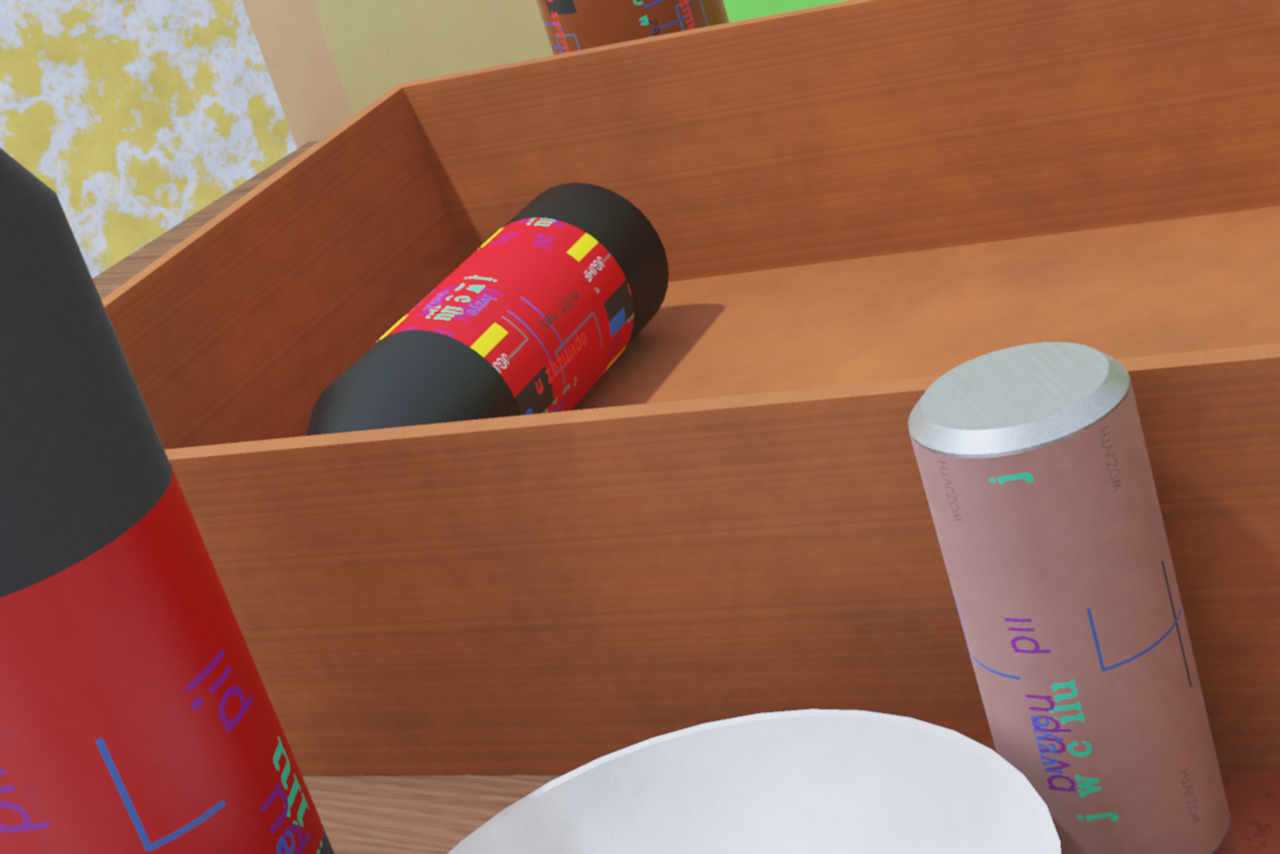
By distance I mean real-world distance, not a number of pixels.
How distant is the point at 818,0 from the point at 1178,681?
81.9 centimetres

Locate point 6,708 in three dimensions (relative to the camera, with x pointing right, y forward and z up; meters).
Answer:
(-0.156, 0.545, -0.069)

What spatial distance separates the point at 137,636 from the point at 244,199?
43.6 centimetres

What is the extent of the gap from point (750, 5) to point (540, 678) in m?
0.730

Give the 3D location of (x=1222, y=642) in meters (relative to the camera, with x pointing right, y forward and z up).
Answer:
(0.150, 0.571, -0.056)

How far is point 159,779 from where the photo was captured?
562 millimetres

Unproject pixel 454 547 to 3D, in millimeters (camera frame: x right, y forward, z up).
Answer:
(-55, 660, -36)

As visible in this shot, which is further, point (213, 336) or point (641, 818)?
point (213, 336)

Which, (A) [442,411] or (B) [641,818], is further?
(A) [442,411]

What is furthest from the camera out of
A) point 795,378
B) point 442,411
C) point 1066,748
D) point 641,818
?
point 795,378

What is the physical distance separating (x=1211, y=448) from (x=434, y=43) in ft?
3.228

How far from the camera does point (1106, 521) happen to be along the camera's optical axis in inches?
20.11

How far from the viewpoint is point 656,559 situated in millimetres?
632

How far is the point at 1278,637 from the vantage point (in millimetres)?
564

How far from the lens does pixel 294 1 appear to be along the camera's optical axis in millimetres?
1498

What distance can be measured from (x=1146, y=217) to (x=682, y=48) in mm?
219

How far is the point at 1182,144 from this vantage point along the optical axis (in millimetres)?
925

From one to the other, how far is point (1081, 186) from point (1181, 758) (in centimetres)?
45.6

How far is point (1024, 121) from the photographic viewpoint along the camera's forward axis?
0.948m

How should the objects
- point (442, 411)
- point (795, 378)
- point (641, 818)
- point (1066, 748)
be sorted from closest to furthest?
point (1066, 748), point (641, 818), point (442, 411), point (795, 378)

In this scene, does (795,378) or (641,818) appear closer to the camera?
(641,818)

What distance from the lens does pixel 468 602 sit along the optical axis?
2.194 ft

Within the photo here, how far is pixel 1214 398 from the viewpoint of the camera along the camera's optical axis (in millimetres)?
539
